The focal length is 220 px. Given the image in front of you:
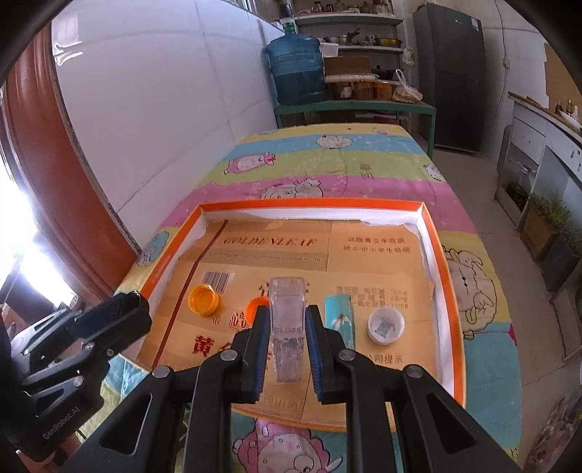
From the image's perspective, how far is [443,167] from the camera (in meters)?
1.33

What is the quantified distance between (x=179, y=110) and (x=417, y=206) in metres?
0.48

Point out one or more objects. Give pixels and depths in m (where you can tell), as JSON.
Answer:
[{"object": "orange cap", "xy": [254, 305]}, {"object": "orange tray", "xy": [445, 276], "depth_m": 0.158}, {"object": "glitter tube", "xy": [287, 327], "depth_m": 0.117}]

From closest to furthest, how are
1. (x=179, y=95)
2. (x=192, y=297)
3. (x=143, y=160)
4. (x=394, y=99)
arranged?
1. (x=192, y=297)
2. (x=143, y=160)
3. (x=179, y=95)
4. (x=394, y=99)

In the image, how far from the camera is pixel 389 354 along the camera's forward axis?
0.15 metres

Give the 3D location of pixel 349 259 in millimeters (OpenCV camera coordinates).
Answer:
(62, 5, 223)

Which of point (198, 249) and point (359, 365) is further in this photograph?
point (198, 249)

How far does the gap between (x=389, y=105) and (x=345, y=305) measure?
106.3 centimetres

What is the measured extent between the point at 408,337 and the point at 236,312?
6.11 inches

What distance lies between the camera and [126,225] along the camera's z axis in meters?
0.29

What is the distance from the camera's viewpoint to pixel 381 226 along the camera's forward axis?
248 mm

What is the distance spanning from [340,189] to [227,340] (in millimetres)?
260

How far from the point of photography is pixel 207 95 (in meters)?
0.44

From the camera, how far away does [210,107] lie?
46.7 centimetres

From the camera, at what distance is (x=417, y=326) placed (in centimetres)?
16.1

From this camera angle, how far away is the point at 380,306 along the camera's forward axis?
0.18 metres

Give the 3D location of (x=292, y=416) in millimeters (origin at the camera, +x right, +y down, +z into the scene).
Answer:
(3, 119, 133)

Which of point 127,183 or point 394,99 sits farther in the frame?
point 394,99
